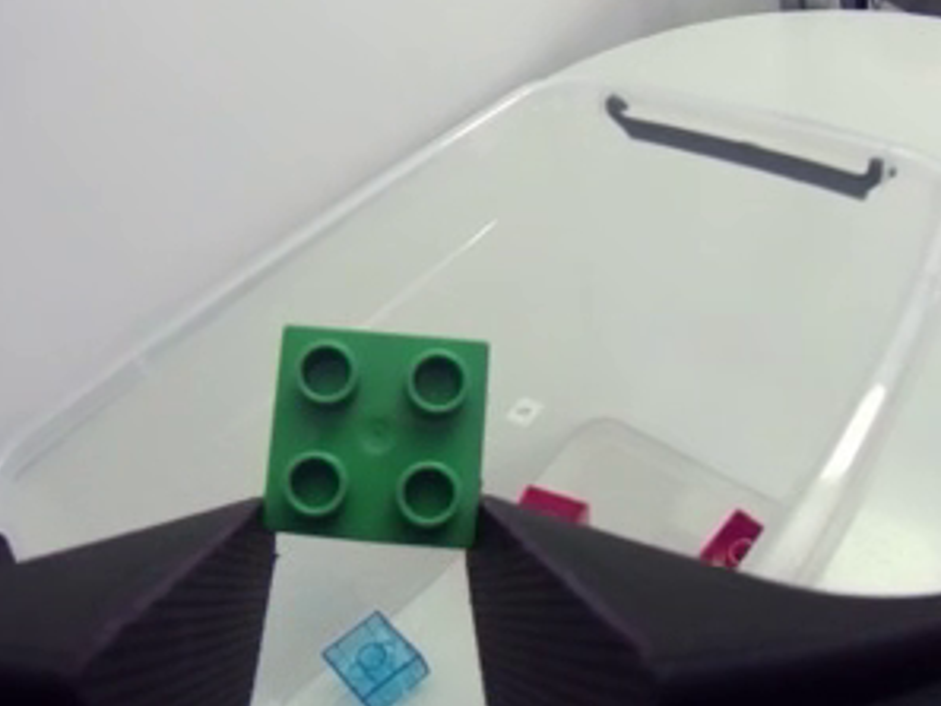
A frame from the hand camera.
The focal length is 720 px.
**If x increases rightward in the image, is the image x of the green brick @ 388,435 minus the image x of the black handle negative or positive?**
negative

**If this photo were mirrored horizontally, which would appear on the left, the green brick @ 388,435 or the black handle?**
the black handle

**If your eyes travel down the frame, which of the green brick @ 388,435 or the black handle is the final one they meet?**
the green brick

**Rejecting the object shown lower in the frame, which of the green brick @ 388,435 or the black handle would be chosen?**
the black handle

